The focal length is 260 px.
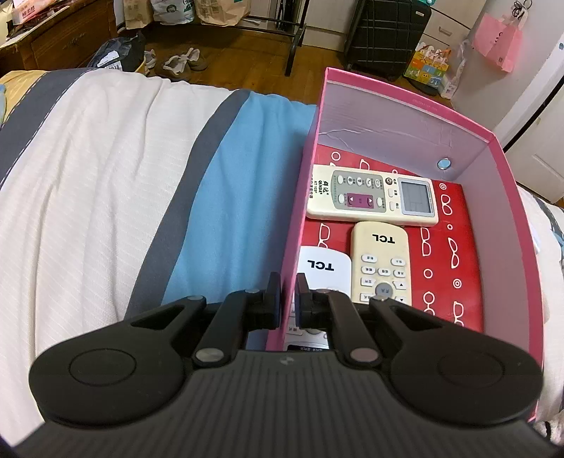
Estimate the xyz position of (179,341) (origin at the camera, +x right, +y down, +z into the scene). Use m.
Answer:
(-0.030, 0.036, 0.066)

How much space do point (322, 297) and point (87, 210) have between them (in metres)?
0.245

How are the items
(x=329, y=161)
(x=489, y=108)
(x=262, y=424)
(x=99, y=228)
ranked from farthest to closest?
(x=489, y=108) → (x=329, y=161) → (x=99, y=228) → (x=262, y=424)

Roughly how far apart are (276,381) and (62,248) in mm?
259

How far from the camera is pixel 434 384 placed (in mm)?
44

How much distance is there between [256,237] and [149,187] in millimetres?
120

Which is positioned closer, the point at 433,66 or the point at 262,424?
the point at 262,424

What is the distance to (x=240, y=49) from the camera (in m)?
1.162

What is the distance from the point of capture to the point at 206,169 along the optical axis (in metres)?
0.258

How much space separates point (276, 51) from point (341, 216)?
4.265 feet

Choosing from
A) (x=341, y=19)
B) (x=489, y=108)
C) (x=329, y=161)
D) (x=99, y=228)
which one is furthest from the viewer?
(x=341, y=19)

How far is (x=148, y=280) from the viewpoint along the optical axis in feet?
0.647

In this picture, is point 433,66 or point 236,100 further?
point 433,66

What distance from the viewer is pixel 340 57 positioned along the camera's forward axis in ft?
4.213

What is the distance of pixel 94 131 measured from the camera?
26.2 centimetres

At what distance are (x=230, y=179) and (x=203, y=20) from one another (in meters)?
1.159

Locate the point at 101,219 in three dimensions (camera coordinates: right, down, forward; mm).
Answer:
(-176, 3, 210)

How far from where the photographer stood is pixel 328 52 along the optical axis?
1.289 metres

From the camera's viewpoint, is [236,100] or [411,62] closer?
[236,100]

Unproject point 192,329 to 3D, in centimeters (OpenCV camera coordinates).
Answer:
(-2.9, 3.6, 7.5)

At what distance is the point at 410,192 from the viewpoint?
0.248 meters

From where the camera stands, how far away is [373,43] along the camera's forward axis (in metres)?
1.061

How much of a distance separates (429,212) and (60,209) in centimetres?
39.2
